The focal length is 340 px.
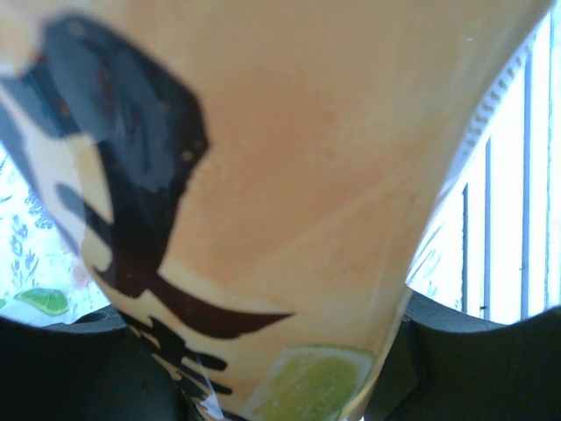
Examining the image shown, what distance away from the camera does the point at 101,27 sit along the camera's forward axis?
0.140 ft

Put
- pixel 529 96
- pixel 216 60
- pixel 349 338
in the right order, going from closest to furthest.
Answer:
pixel 216 60 < pixel 349 338 < pixel 529 96

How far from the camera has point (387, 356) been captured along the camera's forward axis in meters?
0.075

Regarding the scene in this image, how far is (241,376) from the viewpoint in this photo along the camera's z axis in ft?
0.227

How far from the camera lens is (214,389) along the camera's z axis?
0.243ft

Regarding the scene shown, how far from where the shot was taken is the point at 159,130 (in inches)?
1.83

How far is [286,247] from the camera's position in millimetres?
54

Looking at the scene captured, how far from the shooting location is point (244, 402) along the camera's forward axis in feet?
0.243

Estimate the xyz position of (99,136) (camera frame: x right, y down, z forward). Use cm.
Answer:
(-2.5, -1.1, 4.8)

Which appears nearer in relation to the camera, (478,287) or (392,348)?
(392,348)

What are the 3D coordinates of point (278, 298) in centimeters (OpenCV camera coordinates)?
(0.0, 1.5, 5.8)

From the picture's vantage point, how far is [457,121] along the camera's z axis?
0.165 ft

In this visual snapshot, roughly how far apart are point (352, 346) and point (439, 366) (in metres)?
0.016

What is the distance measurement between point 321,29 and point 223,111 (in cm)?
1.6

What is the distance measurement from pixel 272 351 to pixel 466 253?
11.03 inches

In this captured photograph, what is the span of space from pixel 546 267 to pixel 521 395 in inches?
12.20

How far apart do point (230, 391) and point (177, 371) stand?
13 mm

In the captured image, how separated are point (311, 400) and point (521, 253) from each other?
11.41 inches

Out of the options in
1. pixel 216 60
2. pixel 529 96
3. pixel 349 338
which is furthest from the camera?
pixel 529 96

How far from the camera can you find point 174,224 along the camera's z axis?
0.172 ft

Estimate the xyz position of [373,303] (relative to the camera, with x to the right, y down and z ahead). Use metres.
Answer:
(0.018, 0.017, 0.063)

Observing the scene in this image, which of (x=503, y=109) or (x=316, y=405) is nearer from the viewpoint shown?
(x=316, y=405)
